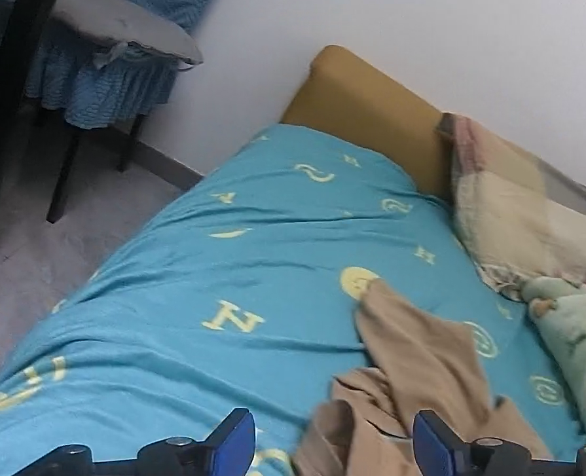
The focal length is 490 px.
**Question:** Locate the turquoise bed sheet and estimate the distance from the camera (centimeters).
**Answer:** (214,266), 47.5 centimeters

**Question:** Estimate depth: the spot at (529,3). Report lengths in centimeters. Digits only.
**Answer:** 105.0

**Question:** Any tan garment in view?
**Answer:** yes

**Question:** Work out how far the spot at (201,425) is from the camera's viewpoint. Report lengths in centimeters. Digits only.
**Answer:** 31.4

